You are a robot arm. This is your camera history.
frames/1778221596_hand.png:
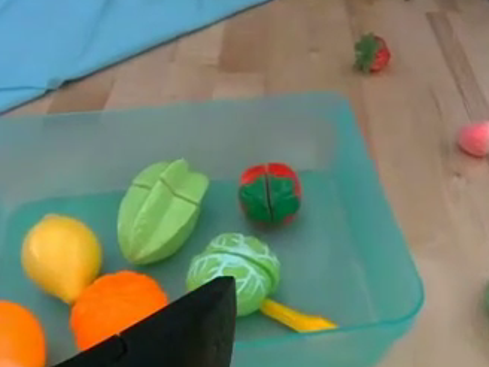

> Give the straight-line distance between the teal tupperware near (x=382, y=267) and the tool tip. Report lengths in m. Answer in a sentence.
The teal tupperware near (x=382, y=267) sits 0.176 metres from the gripper's fingertips.
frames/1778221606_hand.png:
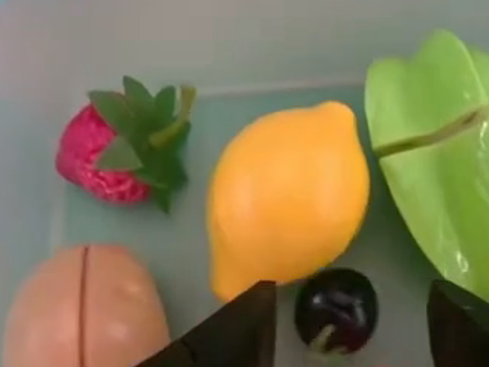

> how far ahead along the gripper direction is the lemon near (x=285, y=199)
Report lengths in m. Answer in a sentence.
For the fingertips to be even with the lemon near (x=285, y=199), the arm must advance 0.021 metres.
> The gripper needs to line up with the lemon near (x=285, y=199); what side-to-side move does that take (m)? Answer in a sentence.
The lateral move that lines the hand up with the lemon near (x=285, y=199) is 0.017 metres to the left.
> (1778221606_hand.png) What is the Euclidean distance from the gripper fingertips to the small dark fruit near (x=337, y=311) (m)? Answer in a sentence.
Distance from the claw tips to the small dark fruit near (x=337, y=311) is estimated at 0.029 metres.
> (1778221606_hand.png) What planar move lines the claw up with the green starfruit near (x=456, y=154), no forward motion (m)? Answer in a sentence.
Depth aside, aligning with the green starfruit near (x=456, y=154) needs a move of 0.029 metres to the right and 0.027 metres up.
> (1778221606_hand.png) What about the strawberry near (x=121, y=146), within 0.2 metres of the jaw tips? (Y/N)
Y
